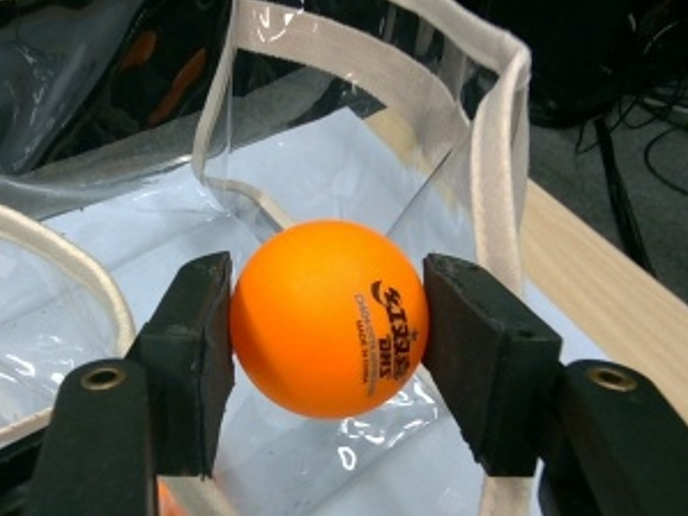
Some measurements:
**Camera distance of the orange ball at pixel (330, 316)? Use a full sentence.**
From where the picture was taken, the orange ball at pixel (330, 316) is about 8.2 cm away.

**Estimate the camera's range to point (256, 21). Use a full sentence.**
In camera coordinates, point (256, 21) has a depth of 26.3 cm.

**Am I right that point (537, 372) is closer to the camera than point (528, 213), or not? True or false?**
True.

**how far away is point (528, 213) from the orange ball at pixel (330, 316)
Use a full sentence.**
From the orange ball at pixel (330, 316) to point (528, 213) it is 38.1 cm.

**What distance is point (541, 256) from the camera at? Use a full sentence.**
From where the picture was taken, point (541, 256) is about 40.0 cm away.

